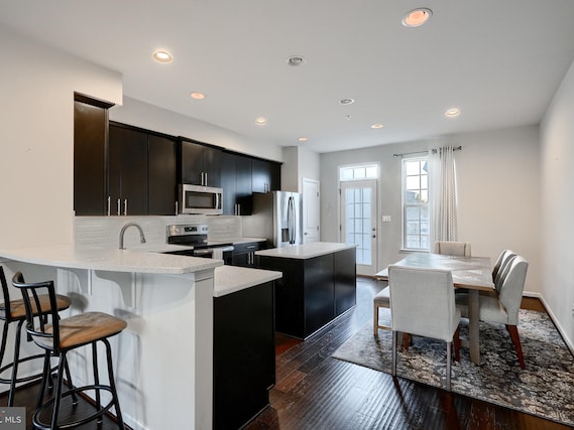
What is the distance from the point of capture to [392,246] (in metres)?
6.08

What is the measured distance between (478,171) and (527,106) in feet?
4.68

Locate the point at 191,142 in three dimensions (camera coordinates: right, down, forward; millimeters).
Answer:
(-1371, -1037, 4369)

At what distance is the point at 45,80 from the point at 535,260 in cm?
645

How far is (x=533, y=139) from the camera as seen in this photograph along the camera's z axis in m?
4.85

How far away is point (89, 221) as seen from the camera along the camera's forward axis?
3.62m

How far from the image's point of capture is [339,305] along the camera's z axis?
3.92 metres

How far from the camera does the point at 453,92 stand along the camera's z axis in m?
3.51

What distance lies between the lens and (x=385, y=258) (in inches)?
242

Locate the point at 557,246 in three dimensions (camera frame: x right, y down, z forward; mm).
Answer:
(3044, 352, 3571)

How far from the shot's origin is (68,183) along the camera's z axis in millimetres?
2534

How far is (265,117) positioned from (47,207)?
2.83 m

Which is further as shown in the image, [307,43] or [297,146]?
[297,146]

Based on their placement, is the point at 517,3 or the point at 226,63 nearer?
the point at 517,3

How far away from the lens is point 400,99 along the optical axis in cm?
369

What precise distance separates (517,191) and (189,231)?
16.8 ft

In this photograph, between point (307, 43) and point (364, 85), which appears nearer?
point (307, 43)

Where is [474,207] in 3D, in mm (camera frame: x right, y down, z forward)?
(3138, -119, 5268)

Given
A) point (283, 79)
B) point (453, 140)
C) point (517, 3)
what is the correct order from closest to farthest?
point (517, 3)
point (283, 79)
point (453, 140)

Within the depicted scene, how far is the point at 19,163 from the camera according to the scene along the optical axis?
226 cm

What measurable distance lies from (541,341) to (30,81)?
5130 millimetres

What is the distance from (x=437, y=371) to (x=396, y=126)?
3518mm

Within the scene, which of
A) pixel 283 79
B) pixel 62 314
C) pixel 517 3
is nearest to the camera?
pixel 517 3
